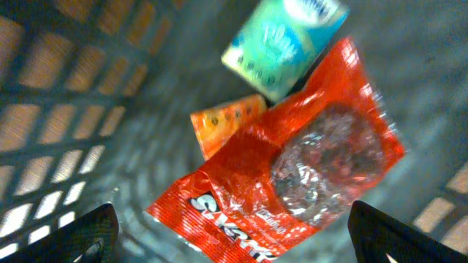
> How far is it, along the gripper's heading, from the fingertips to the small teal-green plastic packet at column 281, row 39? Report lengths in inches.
Approx. 3.8 in.
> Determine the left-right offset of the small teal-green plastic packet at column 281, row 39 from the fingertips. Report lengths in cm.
Close to 3.2 cm right.
